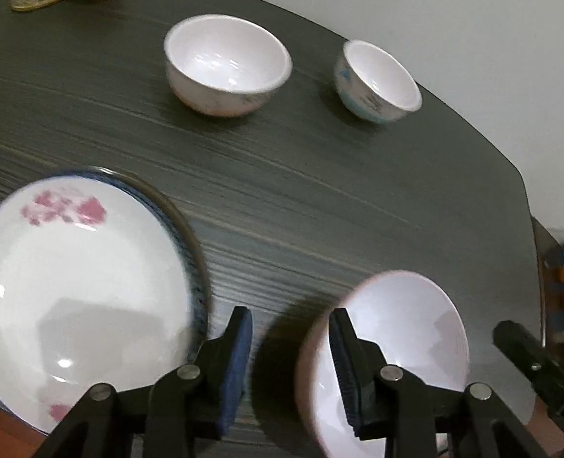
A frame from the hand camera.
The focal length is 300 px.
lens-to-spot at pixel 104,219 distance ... 0.171 m
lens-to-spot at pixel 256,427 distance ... 0.188 m
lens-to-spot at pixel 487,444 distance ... 0.043 m
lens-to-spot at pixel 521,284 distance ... 0.407 m
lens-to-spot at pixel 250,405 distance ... 0.193 m
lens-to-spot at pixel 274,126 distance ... 0.282 m
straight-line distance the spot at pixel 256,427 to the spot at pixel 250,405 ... 0.019 m
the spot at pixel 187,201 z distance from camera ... 0.225 m
